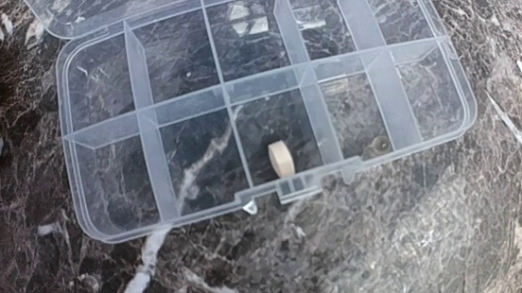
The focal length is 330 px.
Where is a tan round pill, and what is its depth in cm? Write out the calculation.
Pixel: (280, 156)
Opposite edges: (275, 142), (287, 176)
Span in the image = √((287 - 275)² + (176 - 142)²) = 36 px
Physical span ≈ 1.0 cm
Distance = focal length × physical span / span in the image = 330 × 1.0 / 36 = 9.2 cm
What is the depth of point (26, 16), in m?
0.100
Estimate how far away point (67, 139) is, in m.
0.096
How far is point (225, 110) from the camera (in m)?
0.104
